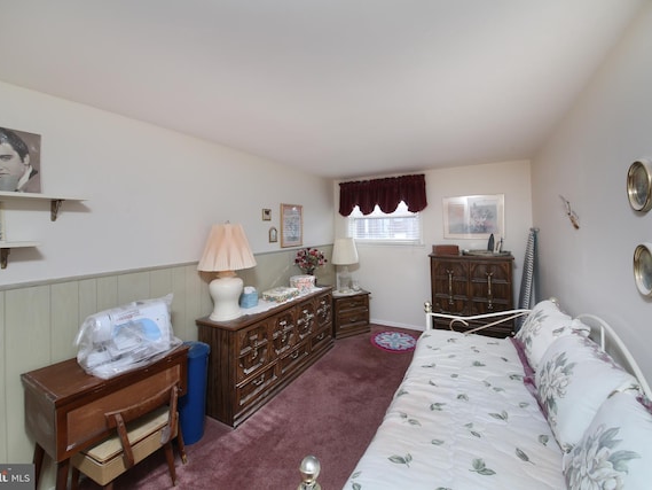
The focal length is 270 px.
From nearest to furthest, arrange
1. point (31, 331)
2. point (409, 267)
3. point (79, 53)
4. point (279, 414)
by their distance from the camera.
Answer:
point (79, 53), point (31, 331), point (279, 414), point (409, 267)

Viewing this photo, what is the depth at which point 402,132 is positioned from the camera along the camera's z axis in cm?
237

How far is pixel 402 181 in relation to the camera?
3956mm

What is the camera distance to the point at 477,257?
10.8 feet

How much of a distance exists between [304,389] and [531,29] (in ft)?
9.56

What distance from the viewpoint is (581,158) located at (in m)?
1.84

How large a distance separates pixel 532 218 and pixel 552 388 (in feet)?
9.16

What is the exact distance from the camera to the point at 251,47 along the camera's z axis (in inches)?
48.8

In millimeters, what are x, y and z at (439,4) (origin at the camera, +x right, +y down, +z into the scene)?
(430, -913, 1027)

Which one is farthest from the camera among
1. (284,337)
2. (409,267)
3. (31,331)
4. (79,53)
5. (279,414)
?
(409,267)

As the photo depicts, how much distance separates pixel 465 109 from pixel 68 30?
2.25 metres

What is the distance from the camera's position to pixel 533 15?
43.3 inches

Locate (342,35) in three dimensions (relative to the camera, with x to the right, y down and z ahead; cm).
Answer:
(7, -92, 117)

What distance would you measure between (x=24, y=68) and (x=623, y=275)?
10.5 ft

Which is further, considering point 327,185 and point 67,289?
point 327,185

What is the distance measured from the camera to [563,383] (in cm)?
123

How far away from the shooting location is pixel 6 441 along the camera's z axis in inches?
56.0

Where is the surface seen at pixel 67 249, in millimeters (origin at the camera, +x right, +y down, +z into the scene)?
(-1612, 30, 1644)

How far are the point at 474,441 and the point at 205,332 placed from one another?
1.99 meters

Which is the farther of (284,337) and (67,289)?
(284,337)

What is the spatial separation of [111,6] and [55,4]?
201mm

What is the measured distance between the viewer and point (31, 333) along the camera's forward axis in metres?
1.49

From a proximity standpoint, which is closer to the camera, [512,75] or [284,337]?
[512,75]
